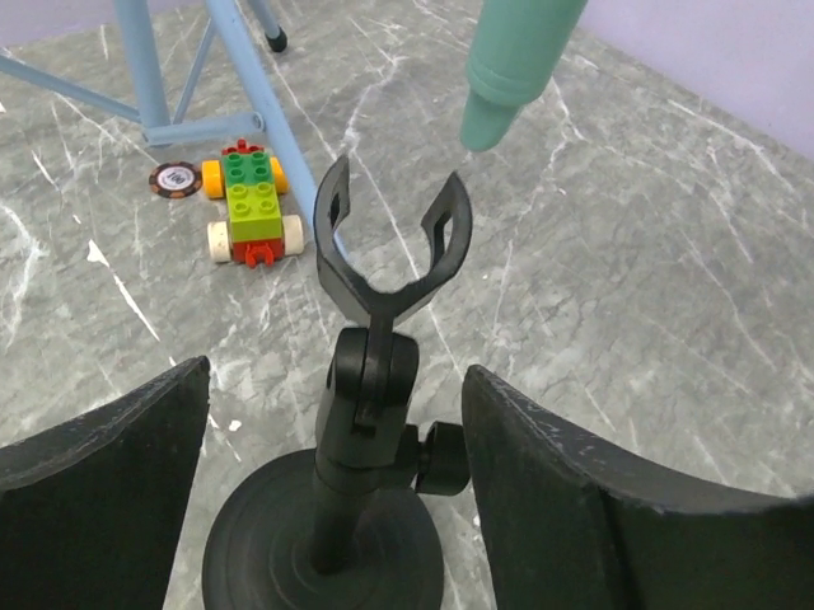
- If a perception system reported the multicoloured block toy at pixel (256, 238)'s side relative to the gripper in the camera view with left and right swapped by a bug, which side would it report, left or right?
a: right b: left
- a
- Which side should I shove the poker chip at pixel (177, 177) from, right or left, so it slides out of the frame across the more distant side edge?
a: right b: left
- b
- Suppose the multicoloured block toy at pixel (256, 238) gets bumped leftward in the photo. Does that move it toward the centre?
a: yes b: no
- b
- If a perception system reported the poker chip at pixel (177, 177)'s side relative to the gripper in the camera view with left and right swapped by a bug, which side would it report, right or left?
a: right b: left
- a
